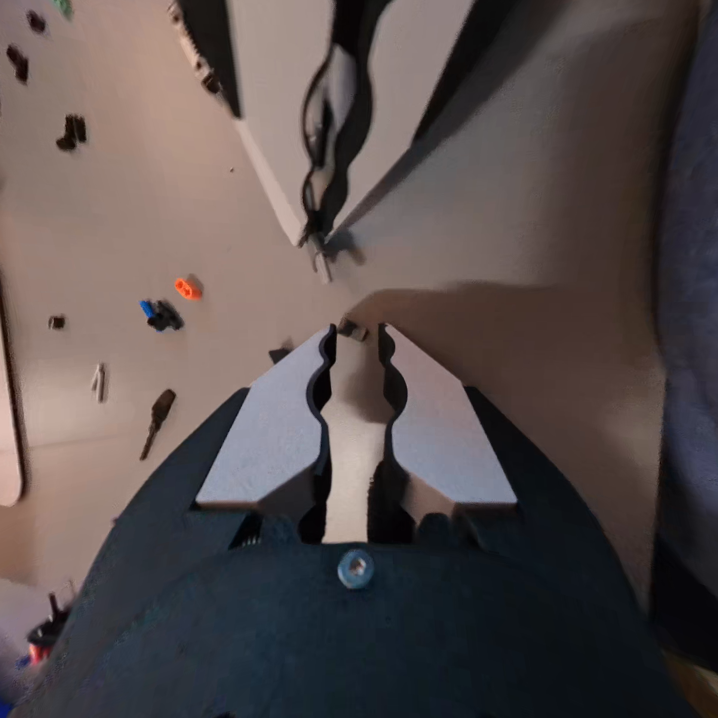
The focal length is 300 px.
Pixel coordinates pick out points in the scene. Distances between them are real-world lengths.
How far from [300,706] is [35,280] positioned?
34.3 centimetres

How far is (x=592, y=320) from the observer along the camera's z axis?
0.415 feet

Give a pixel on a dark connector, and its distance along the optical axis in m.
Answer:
[353, 330], 0.159 m

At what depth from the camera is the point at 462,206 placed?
13.9cm

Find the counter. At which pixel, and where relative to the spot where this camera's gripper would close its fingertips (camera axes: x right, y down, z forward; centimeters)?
(116,218), offset (-16.9, -8.2, 5.8)

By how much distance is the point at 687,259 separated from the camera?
0.330 feet

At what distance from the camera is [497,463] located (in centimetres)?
7.1

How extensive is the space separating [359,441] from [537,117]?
0.554ft

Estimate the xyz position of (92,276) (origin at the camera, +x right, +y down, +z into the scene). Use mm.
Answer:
(-196, -60, 221)

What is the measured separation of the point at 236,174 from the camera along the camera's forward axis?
17.6 cm

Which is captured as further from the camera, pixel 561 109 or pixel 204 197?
pixel 204 197

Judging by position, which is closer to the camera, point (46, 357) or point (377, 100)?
point (377, 100)

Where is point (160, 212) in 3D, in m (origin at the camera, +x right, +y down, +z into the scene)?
(-0.129, -0.095, 0.196)

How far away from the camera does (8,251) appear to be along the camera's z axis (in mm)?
251

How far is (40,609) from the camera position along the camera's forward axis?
27.6 centimetres

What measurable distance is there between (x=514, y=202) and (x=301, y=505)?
0.478ft

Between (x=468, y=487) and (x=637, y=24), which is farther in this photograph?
(x=637, y=24)

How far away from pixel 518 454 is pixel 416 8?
0.391 feet

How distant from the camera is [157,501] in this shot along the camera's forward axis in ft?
0.206
